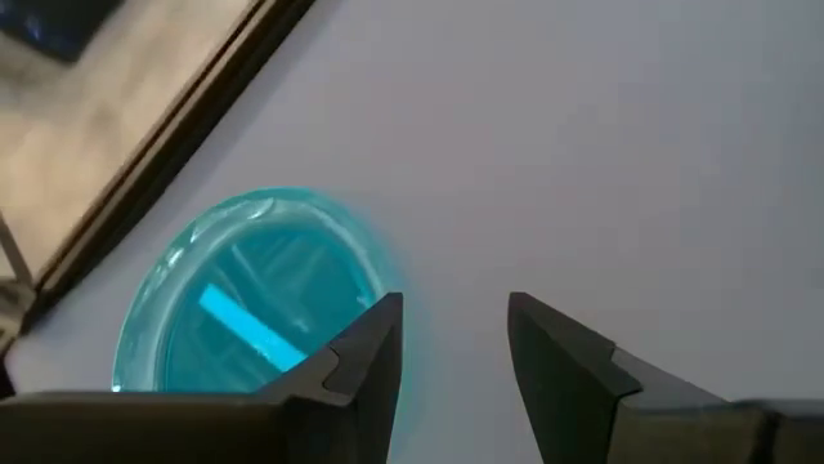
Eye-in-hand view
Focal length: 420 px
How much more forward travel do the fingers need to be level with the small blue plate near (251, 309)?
8.5 cm forward.
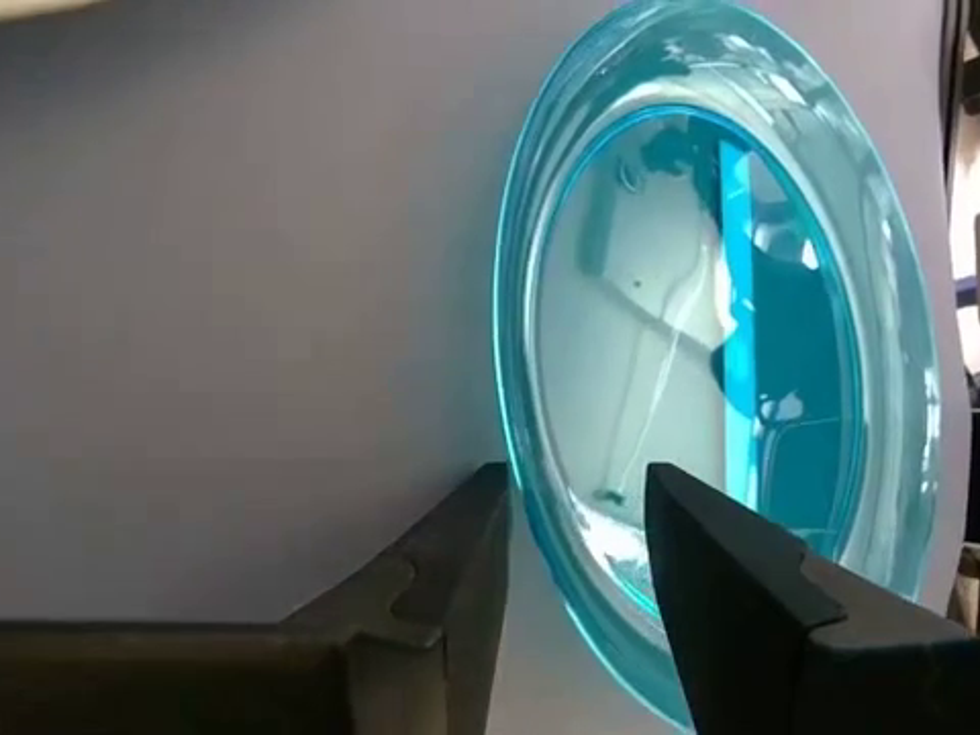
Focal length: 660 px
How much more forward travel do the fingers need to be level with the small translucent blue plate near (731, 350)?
5.4 cm forward.
